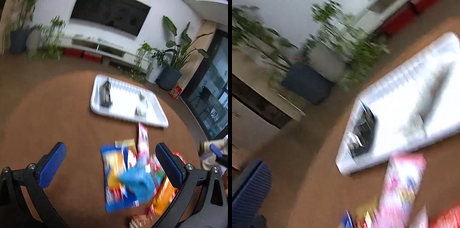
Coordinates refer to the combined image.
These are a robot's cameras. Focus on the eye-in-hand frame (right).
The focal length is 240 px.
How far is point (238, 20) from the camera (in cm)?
240.8
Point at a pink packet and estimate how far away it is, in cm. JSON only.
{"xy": [399, 196], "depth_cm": 28.6}
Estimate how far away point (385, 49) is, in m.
2.169
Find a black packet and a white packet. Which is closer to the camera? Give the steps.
Black packet: at (364, 130), depth ~ 45.0 cm
White packet: at (430, 95), depth ~ 36.9 cm
Compare the depths: 36.9 < 45.0
Closer: white packet
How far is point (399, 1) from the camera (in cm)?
200.4
